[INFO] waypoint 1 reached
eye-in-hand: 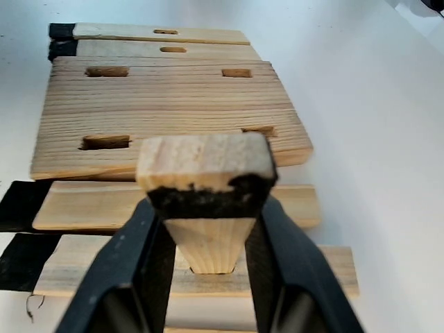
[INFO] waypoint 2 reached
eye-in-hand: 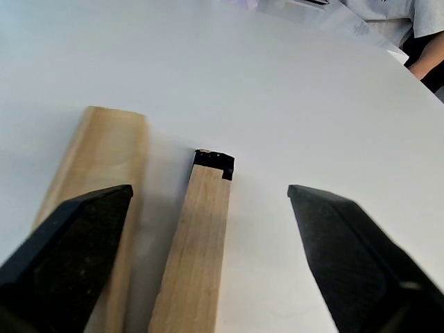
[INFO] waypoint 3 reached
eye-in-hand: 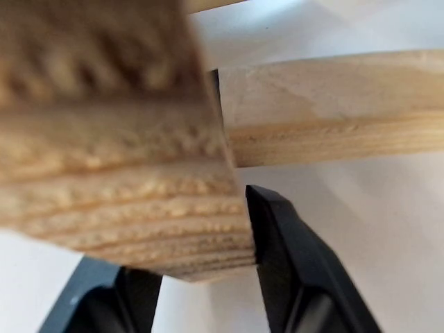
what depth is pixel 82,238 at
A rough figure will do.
5 cm.

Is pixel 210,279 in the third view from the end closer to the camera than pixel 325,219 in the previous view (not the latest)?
No.

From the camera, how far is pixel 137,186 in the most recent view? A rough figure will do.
5 cm.

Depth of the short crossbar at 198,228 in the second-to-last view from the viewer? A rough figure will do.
11 cm.

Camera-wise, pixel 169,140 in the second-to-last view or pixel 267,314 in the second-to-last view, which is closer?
Pixel 267,314 in the second-to-last view.

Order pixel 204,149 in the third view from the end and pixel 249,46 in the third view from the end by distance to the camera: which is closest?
Pixel 204,149 in the third view from the end.

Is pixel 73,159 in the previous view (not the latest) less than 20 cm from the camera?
Yes.

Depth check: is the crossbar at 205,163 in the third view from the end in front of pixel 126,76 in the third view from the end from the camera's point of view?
Yes.

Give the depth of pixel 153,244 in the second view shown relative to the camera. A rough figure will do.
11 cm.

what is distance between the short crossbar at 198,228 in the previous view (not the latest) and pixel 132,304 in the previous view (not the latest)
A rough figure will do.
4 cm.

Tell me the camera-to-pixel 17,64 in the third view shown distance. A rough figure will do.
3 cm.

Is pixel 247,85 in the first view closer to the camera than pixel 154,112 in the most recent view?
No.

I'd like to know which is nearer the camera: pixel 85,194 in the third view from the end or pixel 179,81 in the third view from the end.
Pixel 85,194 in the third view from the end.

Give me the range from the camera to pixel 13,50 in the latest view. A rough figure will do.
3 cm.

